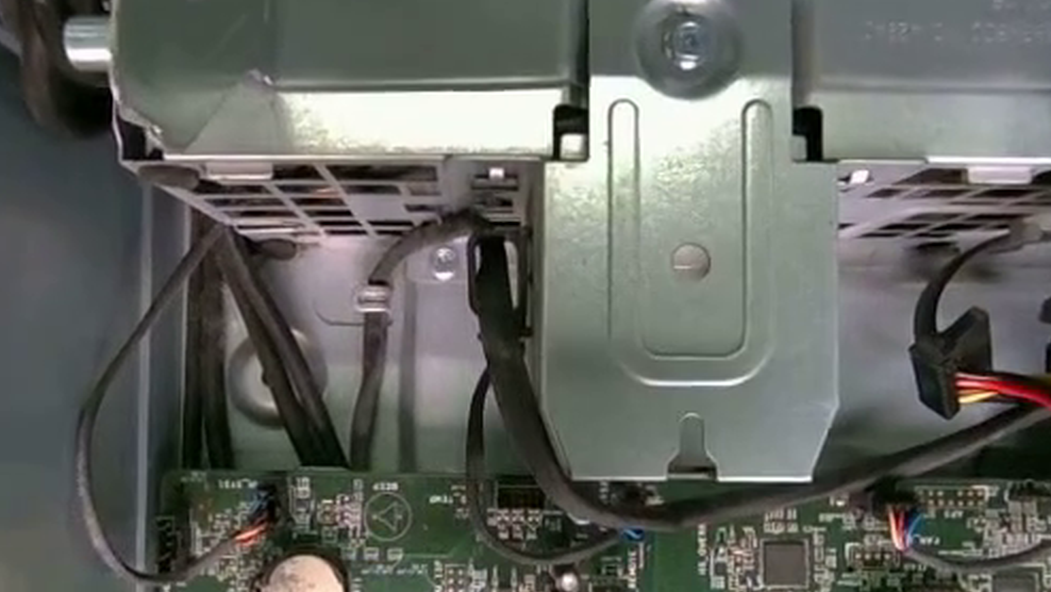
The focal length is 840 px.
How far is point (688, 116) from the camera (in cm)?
13.8
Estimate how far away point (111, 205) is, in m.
0.197
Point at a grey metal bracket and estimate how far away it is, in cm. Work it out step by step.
Pixel: (681, 241)
Endpoints: (535, 225), (835, 225)
Size in the image = 835 − 535 = 300 px
Actual size ≈ 4.9 cm
Distance = focal length × actual size / size in the image = 840 × 4.9 / 300 = 13.7 cm
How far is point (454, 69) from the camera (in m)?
0.140
